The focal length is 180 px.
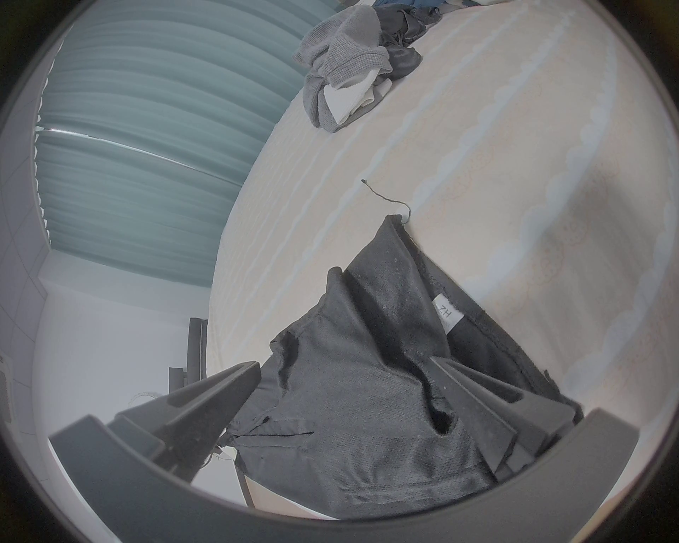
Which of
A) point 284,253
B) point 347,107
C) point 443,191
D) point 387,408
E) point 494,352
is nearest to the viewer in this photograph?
point 494,352

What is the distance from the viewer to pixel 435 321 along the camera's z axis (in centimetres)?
10.1

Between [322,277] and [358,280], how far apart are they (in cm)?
6.1

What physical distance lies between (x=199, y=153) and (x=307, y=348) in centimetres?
165.0

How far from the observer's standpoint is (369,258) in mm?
145

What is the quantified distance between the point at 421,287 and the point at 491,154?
0.110m

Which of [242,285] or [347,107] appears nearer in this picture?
[347,107]

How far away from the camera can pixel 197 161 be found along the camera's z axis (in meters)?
1.070

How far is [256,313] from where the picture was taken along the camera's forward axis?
33.4cm

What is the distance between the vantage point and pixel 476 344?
0.272 ft

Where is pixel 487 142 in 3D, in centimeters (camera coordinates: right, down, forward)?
(11.0, -9.5, 9.4)

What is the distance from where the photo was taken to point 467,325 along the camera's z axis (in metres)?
0.090

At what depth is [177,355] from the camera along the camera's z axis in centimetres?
164.1

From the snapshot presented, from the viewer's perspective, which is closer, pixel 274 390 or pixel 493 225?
pixel 493 225

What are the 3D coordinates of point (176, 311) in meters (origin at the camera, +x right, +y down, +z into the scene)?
(-2.066, 0.504, 1.851)

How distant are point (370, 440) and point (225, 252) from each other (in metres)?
1.050

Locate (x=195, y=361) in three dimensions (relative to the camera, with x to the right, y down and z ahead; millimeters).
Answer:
(-1649, 1032, 1646)

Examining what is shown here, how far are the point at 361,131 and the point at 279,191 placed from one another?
25.4 cm

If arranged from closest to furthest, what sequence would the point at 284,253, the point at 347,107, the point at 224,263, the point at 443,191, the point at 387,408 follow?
the point at 387,408
the point at 443,191
the point at 347,107
the point at 284,253
the point at 224,263

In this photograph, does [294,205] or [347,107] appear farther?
[294,205]

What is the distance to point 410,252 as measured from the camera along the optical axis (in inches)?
5.01

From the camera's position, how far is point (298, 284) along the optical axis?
23.7 cm

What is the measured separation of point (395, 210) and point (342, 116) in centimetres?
18.8
